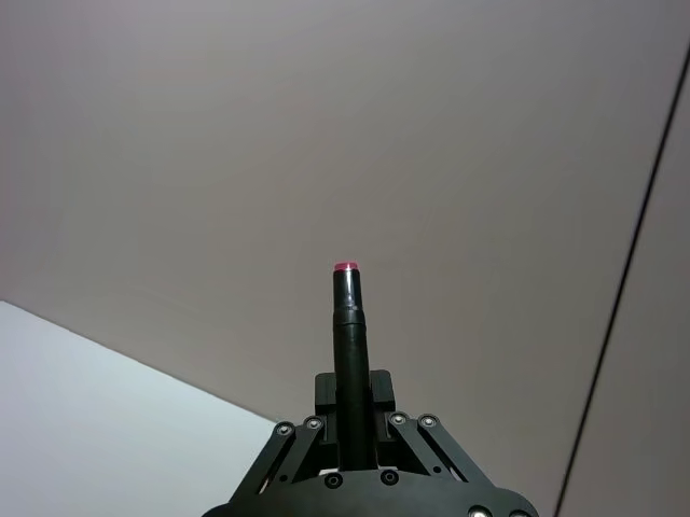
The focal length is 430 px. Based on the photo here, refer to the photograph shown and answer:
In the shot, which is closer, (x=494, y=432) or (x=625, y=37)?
(x=625, y=37)

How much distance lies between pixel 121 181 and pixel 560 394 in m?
0.625

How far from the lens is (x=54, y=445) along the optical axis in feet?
1.484

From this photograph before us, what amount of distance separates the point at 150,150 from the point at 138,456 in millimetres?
383

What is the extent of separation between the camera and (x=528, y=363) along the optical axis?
45.6 cm

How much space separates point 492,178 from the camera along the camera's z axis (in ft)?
1.440

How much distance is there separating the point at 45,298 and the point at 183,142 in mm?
395

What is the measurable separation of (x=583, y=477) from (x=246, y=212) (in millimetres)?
495

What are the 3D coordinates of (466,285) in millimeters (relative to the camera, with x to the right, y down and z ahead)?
(131, 30, 467)

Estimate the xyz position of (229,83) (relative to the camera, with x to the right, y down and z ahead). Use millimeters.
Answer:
(-143, -213, 512)

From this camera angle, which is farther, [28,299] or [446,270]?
[28,299]

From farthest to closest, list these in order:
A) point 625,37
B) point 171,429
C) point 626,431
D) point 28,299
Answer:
point 28,299 → point 171,429 → point 626,431 → point 625,37

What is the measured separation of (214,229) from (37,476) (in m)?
0.324

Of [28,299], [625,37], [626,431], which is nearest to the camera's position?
[625,37]

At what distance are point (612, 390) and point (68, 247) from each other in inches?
30.13

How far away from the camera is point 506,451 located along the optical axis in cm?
47.7

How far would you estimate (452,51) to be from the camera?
423 millimetres

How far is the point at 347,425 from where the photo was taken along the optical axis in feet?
0.459

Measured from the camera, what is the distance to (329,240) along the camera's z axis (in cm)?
51.5

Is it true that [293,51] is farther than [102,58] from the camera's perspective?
No

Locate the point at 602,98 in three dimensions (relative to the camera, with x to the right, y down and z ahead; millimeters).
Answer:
(238, -150, 391)

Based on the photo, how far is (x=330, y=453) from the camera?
134 mm

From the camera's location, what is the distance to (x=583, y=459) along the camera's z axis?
449 millimetres
